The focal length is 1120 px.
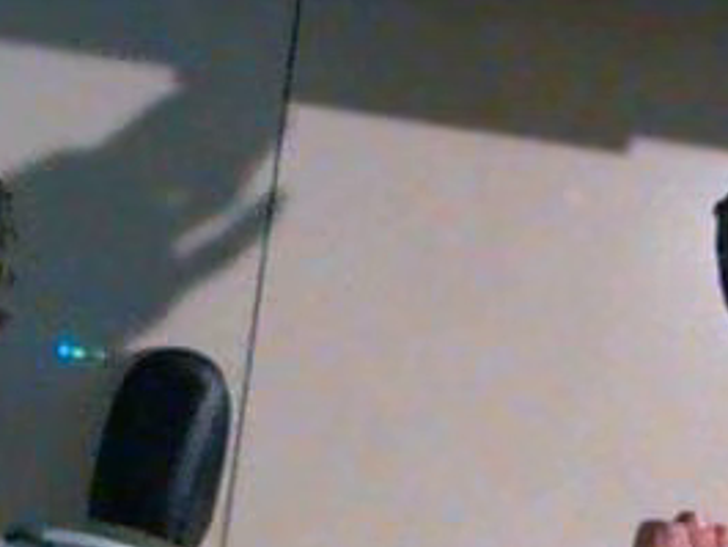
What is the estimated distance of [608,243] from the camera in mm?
656

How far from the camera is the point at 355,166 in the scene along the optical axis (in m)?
0.64

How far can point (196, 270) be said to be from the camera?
62.9 centimetres

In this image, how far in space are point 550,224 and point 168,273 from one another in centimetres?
22.2

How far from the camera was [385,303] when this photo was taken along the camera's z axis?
2.107ft

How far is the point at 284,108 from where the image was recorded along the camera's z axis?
62.9cm

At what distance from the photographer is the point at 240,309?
0.63 metres

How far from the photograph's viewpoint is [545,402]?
2.151 ft

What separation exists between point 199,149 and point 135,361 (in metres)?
0.12

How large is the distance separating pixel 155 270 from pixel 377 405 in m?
0.15

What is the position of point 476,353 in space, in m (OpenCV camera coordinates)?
(0.063, 0.043, 0.649)

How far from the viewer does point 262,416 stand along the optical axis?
635 millimetres

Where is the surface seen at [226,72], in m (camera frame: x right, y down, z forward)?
(-0.079, -0.115, 0.625)

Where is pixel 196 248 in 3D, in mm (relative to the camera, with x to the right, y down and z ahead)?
(-96, -15, 628)

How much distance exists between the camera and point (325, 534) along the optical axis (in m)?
0.64

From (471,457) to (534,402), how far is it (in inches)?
1.88

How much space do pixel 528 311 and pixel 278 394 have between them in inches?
5.93
